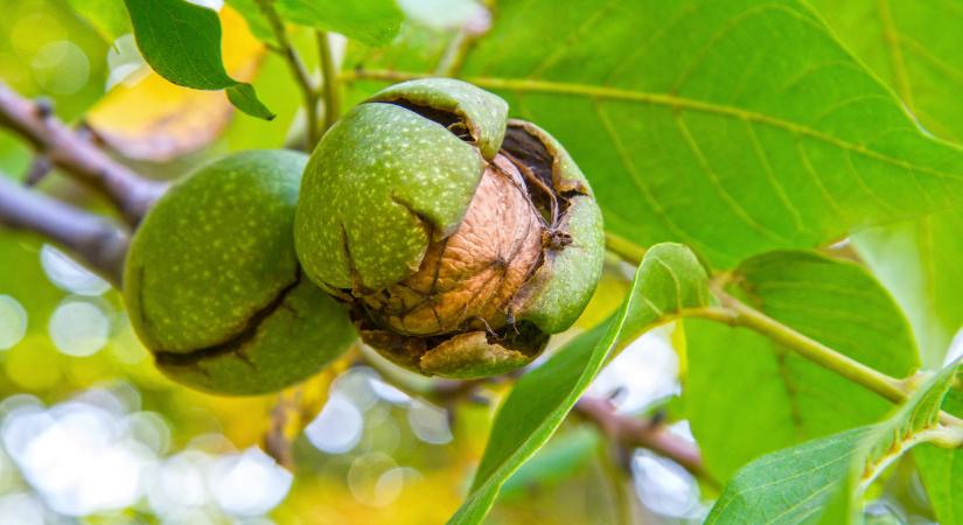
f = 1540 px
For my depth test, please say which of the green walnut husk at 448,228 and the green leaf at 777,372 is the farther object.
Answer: I think the green leaf.
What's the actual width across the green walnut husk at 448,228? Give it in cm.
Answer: I'd say 4.3cm.
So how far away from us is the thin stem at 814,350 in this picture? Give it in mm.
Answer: Around 235mm.
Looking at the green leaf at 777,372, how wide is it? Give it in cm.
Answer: Just about 4.1cm.
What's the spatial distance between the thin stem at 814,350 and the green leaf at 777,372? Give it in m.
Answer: 0.034m or so.
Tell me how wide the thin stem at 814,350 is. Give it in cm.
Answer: It's about 0.3cm across.
